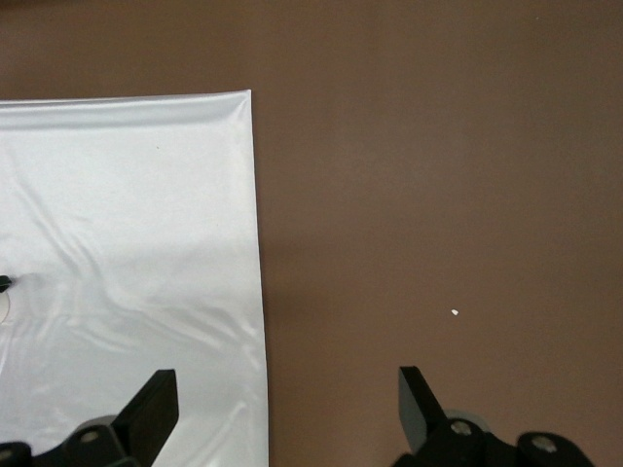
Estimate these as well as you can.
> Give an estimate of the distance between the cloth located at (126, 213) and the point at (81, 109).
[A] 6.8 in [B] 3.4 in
[A]
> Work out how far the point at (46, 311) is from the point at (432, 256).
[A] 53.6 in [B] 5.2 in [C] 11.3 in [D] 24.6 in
[D]
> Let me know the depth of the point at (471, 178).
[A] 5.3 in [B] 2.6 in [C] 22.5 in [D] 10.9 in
[C]
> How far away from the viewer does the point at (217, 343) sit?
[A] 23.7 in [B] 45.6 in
[A]
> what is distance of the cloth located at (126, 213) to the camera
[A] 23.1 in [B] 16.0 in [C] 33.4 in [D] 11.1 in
[A]
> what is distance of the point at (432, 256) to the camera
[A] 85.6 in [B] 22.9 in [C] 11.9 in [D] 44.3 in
[B]
